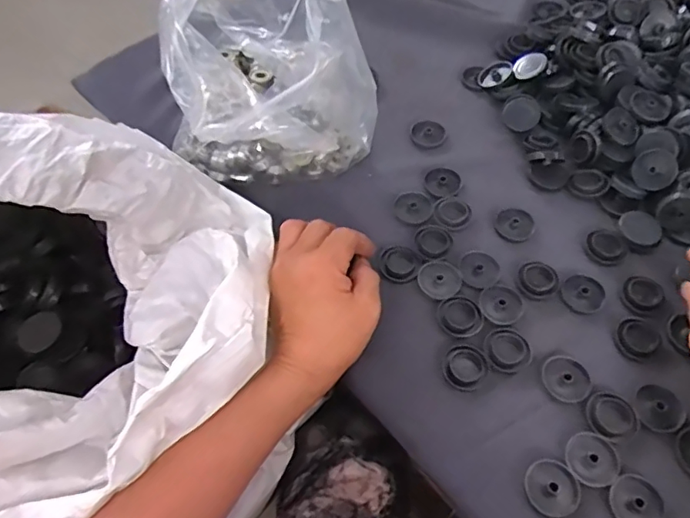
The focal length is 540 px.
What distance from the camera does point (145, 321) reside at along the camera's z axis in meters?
0.37

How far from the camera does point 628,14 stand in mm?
554

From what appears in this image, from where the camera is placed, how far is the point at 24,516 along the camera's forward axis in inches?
11.70

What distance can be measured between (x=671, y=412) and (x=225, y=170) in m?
0.39

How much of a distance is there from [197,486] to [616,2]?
0.60 meters

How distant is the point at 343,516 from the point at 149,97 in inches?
16.97

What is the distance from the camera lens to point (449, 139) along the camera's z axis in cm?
51.4

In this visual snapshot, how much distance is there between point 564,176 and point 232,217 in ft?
0.96

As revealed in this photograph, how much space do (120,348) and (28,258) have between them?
0.370ft

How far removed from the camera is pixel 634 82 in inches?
19.68

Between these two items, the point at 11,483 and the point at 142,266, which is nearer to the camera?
the point at 11,483

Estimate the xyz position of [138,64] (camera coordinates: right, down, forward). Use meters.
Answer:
(-0.215, -0.202, 0.560)

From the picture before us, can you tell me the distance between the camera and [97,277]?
1.505 feet

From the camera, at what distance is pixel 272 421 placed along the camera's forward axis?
0.35 m

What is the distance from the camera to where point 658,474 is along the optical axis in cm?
34.8

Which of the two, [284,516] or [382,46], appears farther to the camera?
[382,46]

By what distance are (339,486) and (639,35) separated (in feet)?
1.66

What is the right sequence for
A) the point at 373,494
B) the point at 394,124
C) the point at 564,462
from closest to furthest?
the point at 564,462 < the point at 373,494 < the point at 394,124

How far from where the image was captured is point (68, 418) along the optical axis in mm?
330

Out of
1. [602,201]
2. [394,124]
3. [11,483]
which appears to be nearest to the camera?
[11,483]

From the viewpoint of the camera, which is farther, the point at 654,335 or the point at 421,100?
the point at 421,100

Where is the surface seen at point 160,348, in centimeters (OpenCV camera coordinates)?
(-12.6, 6.1, 37.0)

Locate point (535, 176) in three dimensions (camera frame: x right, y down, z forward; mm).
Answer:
(171, -74, 484)
